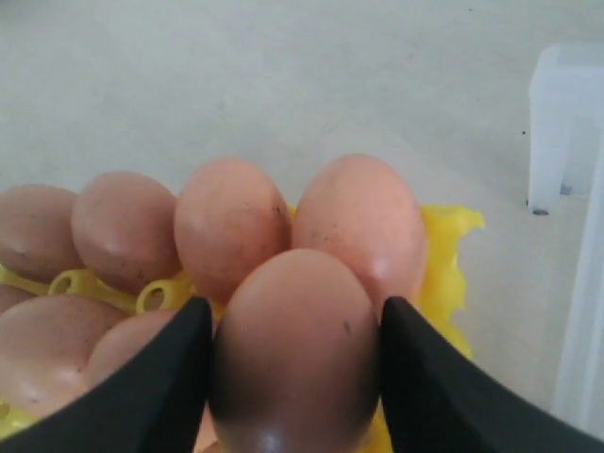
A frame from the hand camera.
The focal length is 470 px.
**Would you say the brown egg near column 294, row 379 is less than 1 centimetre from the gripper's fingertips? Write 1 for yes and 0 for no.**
0

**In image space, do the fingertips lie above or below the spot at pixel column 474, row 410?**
above

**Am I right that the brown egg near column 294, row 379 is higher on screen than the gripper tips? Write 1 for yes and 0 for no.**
0

